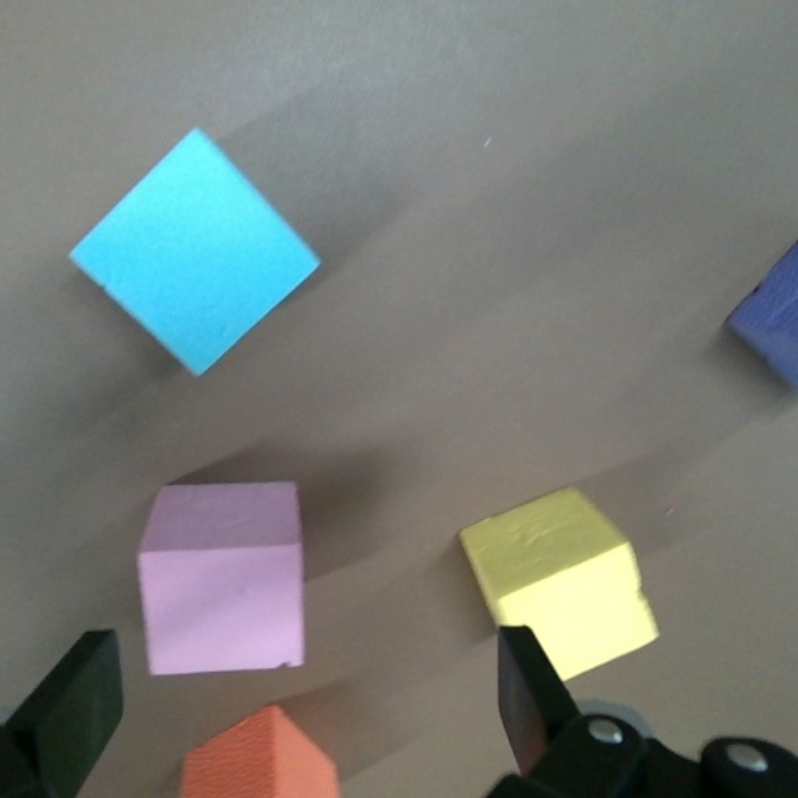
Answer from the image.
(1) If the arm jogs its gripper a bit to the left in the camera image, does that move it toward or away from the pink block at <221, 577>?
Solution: toward
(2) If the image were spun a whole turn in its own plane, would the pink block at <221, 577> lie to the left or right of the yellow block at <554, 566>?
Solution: left
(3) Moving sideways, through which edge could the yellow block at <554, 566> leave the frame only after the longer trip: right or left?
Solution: left
